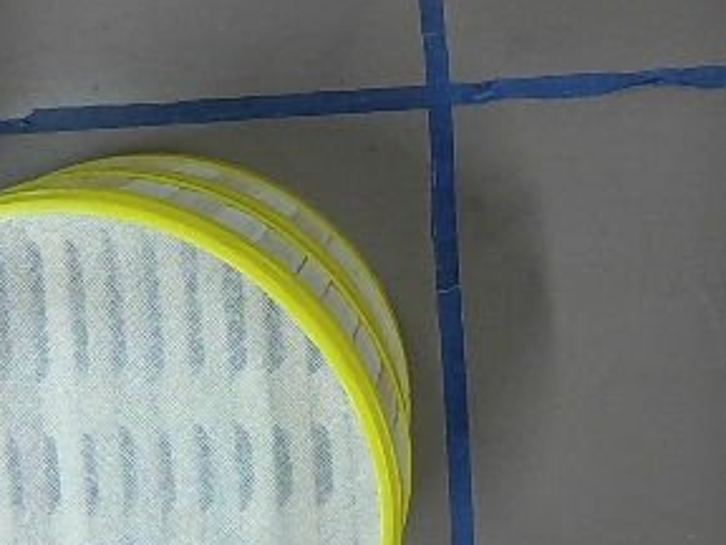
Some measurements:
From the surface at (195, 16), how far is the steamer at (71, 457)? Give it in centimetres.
approximately 18.5 centimeters
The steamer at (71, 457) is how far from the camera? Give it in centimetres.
approximately 44.1 centimeters
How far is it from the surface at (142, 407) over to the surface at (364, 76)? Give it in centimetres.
approximately 16.3 centimeters
